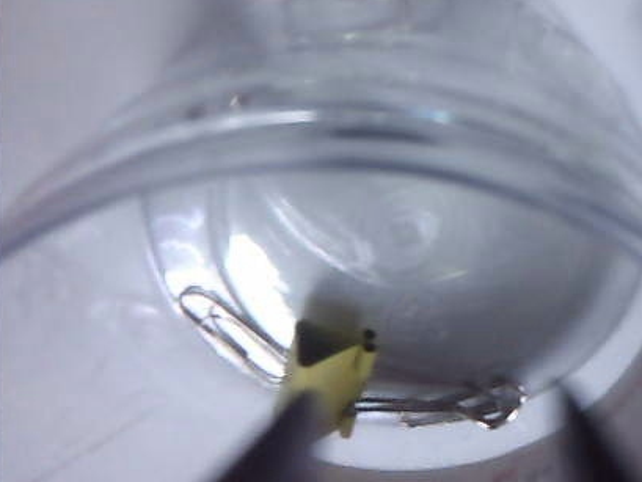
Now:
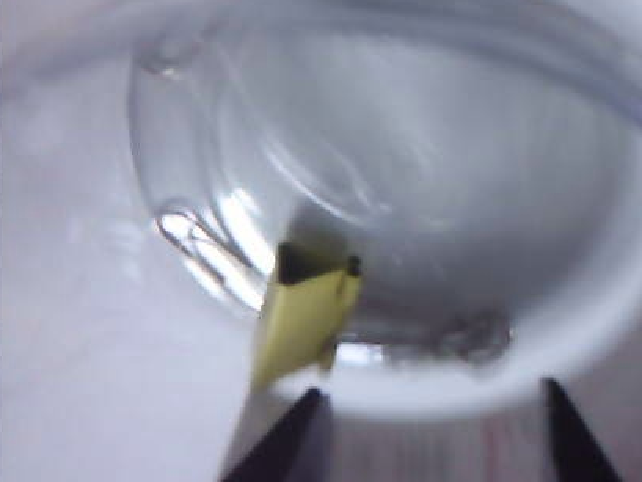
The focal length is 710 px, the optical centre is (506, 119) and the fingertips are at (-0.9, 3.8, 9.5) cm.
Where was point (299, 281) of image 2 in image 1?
[318, 361]
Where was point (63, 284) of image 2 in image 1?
[91, 364]
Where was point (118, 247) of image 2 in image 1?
[142, 327]
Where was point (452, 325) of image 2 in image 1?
[464, 391]
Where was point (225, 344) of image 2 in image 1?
[249, 412]
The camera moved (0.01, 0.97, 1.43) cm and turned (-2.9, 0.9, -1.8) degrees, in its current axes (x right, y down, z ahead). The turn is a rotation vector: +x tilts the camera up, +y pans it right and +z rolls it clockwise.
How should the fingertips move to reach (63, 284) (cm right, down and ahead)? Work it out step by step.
Match in image 1: (91, 364)
Lens distortion: small
Corrected for the turn = (91, 364) rotated by (2.9, -0.9, 1.8) degrees = (76, 313)
Shift in y = 313 − 284 = 29 px
Pixels from centre = 313 − 119 = 194 px
Depth = (focal length × move down − pixels from centre × move ahead) / shift = (710 × 0.97 − 194 × 1.43) / 29 = (688.7 − 277.42) / 29 = 411.28 / 29 = 14.2 cm
Right of the camera = (x − centre x) × depth / focal length = (63 − 506) × 14.2 / 710 = -8.9 cm
Down from the camera = (y − centre y) × depth / focal length = (284 − 119) × 14.2 / 710 = 3.3 cm
From the fingertips = (right, down, depth) − fingertips = (-8.9, 3.3, 14.2) − (-0.9, 3.8, 9.5) = (-8.0, -0.5, 4.7) cm
Between the fingers? no
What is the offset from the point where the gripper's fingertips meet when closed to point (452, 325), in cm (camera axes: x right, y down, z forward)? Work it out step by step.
Match in image 1: (464, 391)
Lens distortion: small
Corrected for the turn = (464, 391) rotated by (2.9, -0.9, 1.8) degrees = (446, 349)
Shift in y = 349 − 325 = 24 px
Pixels from centre = 349 − 119 = 230 px
Depth = (focal length × move down − pixels from centre × move ahead) / shift = (710 × 0.97 − 230 × 1.43) / 24 = (688.7 − 328.9) / 24 = 359.8 / 24 = 15.0 cm
Right of the camera = (x − centre x) × depth / focal length = (452 − 506) × 15.0 / 710 = -1.1 cm
Down from the camera = (y − centre y) × depth / focal length = (325 − 119) × 15.0 / 710 = 4.4 cm
From the fingertips = (right, down, depth) − fingertips = (-1.1, 4.4, 15.0) − (-0.9, 3.8, 9.5) = (-0.2, 0.6, 5.5) cm
Between the fingers? no
